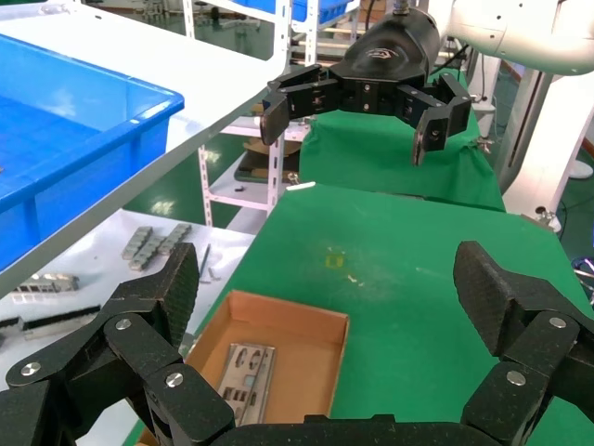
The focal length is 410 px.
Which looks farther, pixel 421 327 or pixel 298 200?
pixel 298 200

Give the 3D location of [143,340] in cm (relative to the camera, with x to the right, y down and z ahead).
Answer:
(-3.8, 2.9, 10.0)

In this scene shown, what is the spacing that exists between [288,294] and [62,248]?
1.299 ft

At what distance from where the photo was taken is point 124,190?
381 millimetres

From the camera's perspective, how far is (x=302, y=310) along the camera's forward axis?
22.49 inches

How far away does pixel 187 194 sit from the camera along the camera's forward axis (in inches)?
90.05

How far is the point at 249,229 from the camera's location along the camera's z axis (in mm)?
2000

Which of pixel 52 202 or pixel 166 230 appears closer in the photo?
pixel 52 202

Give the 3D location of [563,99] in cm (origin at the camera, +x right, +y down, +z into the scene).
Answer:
(107.1, -49.4, 161.3)

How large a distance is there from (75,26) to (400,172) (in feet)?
3.357

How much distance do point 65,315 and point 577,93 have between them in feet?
6.165

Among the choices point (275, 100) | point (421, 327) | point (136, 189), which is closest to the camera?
point (275, 100)

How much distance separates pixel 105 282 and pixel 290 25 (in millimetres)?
621

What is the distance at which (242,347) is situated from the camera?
550 millimetres

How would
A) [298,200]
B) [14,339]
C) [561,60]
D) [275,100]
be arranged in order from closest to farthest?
[275,100], [561,60], [14,339], [298,200]

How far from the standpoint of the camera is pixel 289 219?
2.762ft

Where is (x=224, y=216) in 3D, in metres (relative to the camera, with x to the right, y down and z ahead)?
(-0.382, -0.036, 2.125)

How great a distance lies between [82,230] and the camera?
0.335 m

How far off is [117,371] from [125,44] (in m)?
0.759

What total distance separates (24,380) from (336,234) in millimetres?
733

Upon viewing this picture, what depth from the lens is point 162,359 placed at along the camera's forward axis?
3.68 inches

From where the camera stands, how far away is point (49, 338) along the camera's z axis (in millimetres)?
709

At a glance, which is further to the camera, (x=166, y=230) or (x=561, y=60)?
(x=166, y=230)
